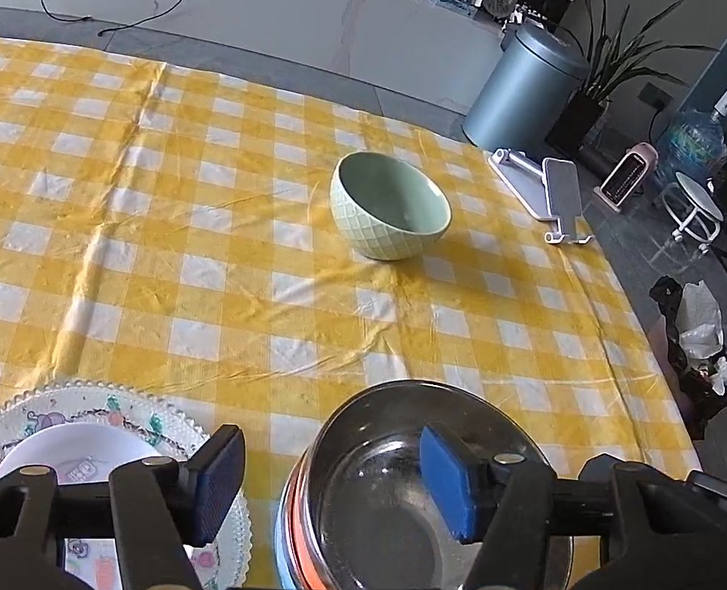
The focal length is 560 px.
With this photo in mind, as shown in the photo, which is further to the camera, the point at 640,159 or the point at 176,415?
the point at 640,159

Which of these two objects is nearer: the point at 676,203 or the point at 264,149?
the point at 264,149

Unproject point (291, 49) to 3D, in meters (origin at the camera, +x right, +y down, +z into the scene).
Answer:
(-0.195, -0.685, 1.449)

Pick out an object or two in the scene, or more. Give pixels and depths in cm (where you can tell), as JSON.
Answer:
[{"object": "orange bowl", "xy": [306, 553], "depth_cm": 18.0}, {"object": "shiny steel bowl", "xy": [392, 478]}]

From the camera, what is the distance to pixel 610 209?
1743 millimetres

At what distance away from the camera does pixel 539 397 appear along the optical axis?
1.325 ft

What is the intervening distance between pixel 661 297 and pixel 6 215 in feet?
3.19

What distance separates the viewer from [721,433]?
1191mm

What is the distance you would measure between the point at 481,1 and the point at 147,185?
1506 mm

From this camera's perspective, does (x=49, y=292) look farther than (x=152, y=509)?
Yes

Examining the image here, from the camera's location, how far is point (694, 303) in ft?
3.02

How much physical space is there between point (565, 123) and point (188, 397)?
71.63 inches

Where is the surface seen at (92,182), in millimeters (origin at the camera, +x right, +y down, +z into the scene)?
(-194, -82, 366)

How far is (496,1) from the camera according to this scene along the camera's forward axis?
156.1cm

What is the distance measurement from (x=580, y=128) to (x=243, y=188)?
1684 millimetres

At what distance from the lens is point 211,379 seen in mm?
307

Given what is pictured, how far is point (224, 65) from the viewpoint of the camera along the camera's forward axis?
134.3 centimetres

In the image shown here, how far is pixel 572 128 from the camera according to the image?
5.894 ft
